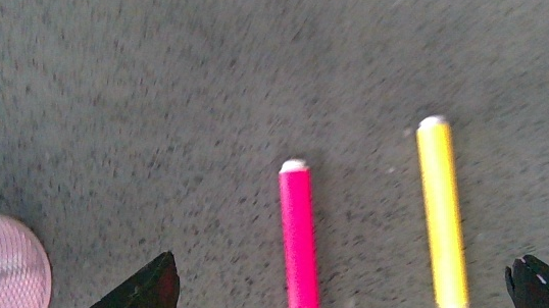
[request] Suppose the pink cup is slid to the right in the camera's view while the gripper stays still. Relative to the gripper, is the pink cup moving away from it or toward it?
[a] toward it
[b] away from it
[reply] a
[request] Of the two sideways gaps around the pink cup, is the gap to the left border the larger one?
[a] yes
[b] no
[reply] b
